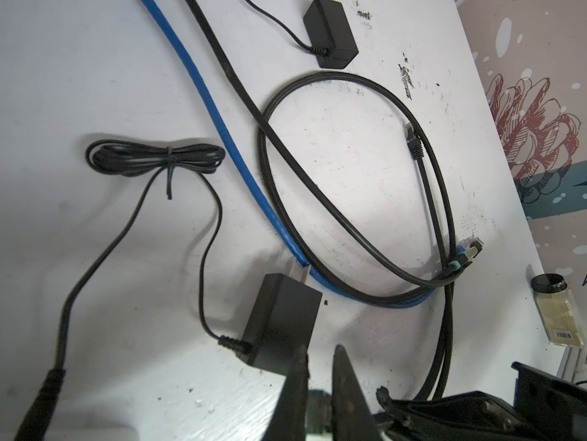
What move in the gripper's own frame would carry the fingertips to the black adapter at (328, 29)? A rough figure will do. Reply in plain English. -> I'd say 1 centimeter right, 13 centimeters up and 21 centimeters forward.
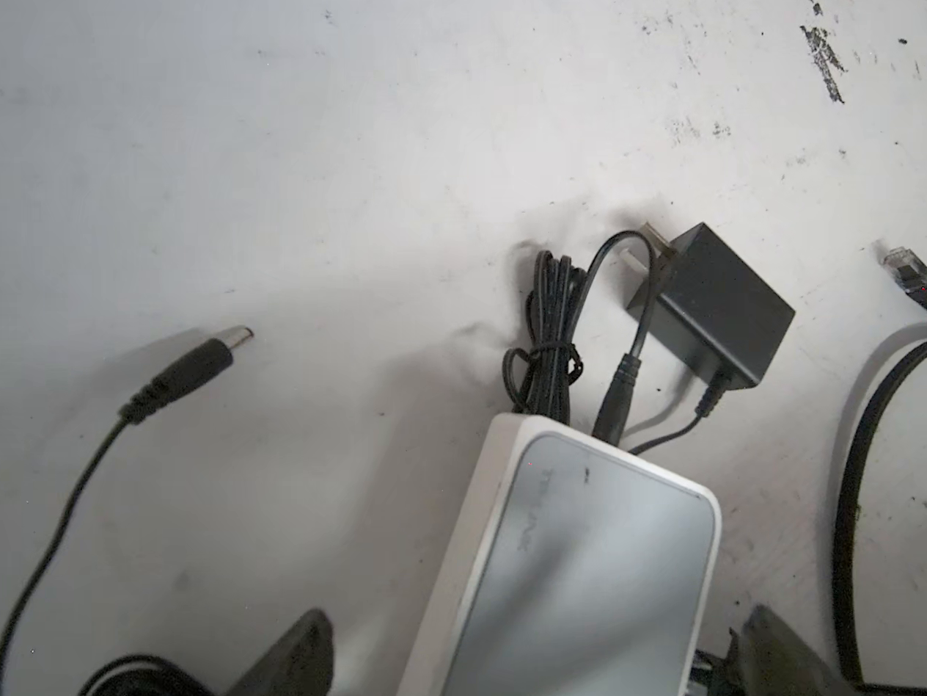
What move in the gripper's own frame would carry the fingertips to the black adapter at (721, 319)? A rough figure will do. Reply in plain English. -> I'd say 7 centimeters right, 2 centimeters up and 10 centimeters forward.
